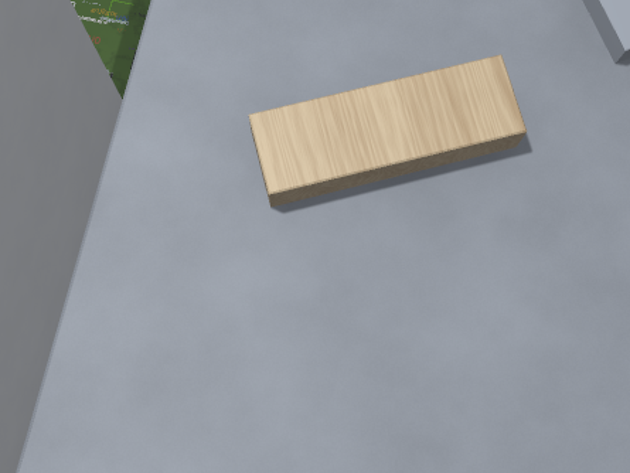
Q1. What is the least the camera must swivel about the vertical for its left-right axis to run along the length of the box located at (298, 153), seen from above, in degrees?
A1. 14

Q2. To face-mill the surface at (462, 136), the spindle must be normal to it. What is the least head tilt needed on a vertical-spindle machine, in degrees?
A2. 1

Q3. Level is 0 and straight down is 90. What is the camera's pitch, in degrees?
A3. 77

